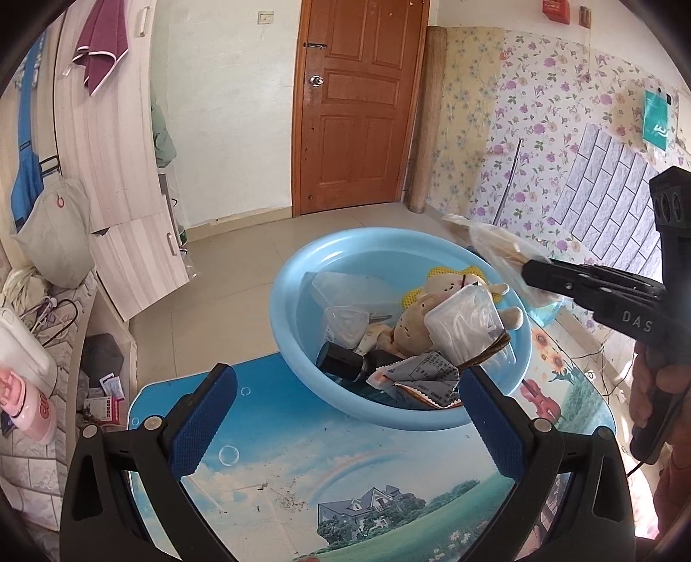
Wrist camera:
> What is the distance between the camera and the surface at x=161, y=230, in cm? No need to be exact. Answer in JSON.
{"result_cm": 75}
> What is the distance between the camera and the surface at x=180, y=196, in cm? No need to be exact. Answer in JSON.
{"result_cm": 120}
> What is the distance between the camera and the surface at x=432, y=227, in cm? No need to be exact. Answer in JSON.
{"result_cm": 172}
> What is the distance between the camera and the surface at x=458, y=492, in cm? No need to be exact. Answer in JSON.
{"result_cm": 17}
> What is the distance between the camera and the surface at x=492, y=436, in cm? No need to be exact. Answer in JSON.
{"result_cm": 7}
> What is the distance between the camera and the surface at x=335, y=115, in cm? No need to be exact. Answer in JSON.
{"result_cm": 133}
